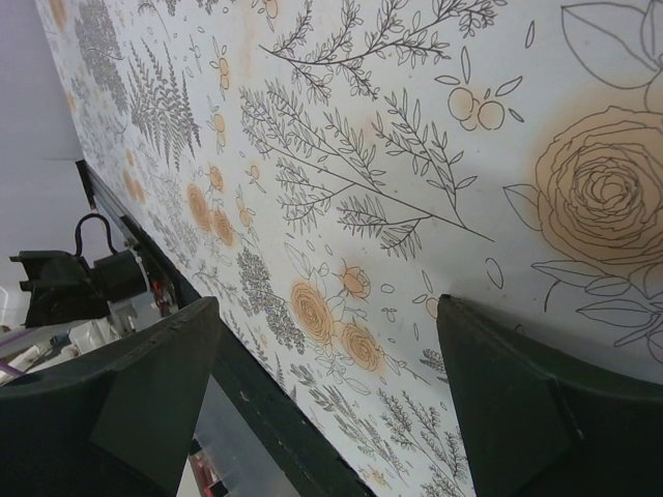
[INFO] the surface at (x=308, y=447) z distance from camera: 33 centimetres
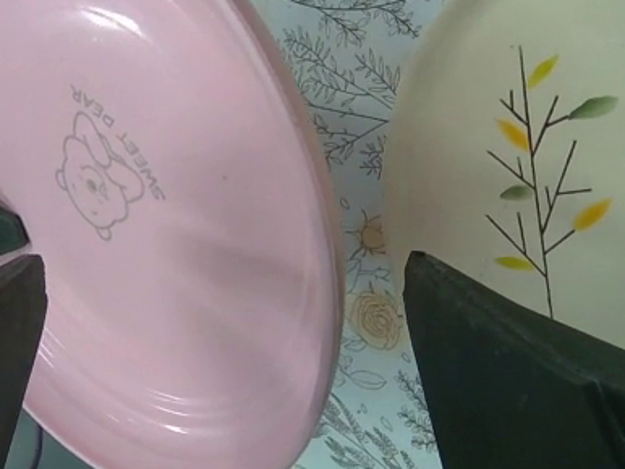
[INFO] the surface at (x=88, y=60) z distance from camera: 18 centimetres
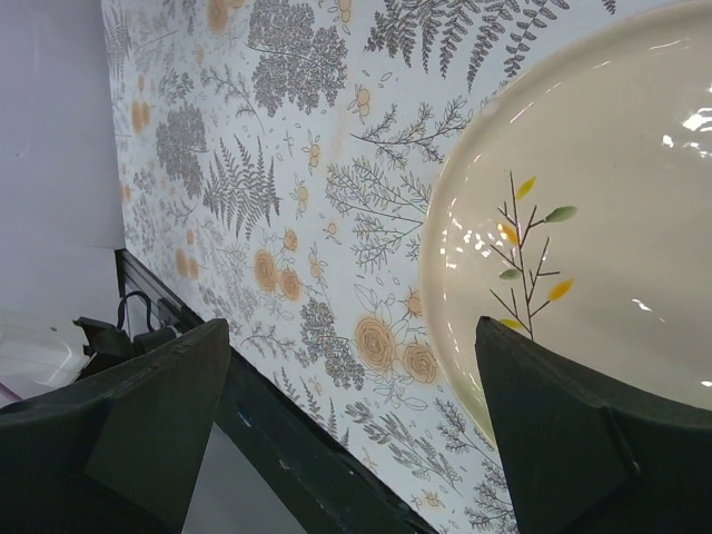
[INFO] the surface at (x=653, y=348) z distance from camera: 17 centimetres
